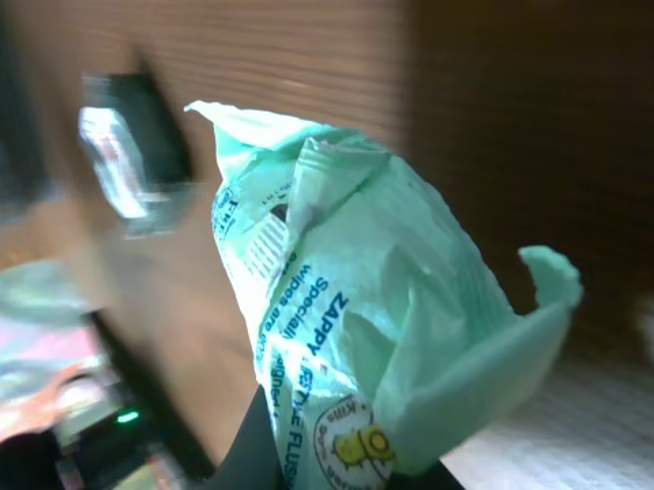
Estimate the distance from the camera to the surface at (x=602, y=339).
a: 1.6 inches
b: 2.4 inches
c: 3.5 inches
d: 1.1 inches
c
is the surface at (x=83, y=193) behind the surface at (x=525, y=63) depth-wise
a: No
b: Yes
b
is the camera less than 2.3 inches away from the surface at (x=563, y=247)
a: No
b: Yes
a
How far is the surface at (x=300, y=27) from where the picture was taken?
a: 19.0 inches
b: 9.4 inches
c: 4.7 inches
c
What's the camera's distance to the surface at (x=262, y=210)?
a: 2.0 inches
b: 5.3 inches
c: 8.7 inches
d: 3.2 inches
d
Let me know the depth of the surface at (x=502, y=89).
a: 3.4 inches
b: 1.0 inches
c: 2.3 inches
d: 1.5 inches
a
